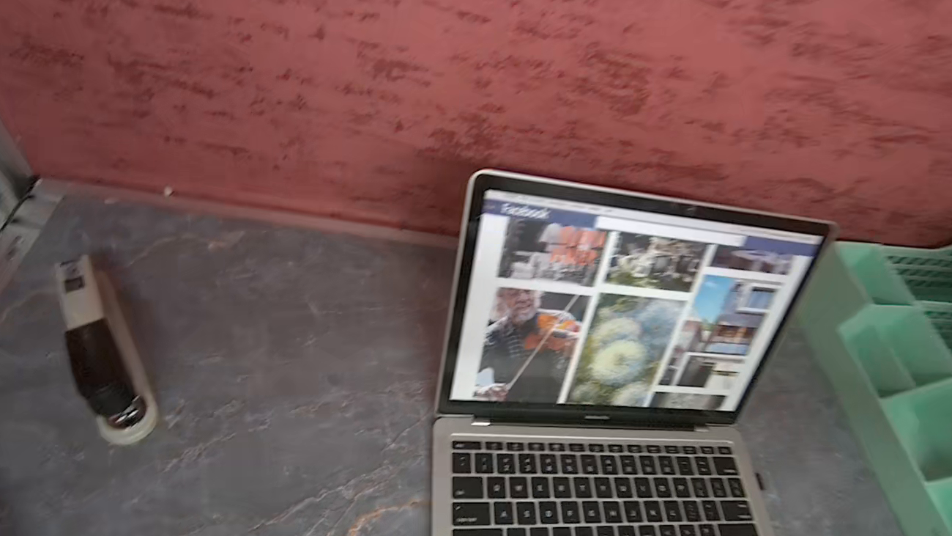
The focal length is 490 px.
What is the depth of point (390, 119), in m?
0.461
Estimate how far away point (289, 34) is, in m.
0.398
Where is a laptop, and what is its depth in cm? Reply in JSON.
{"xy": [625, 300], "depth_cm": 40.0}
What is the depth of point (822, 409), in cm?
54.2
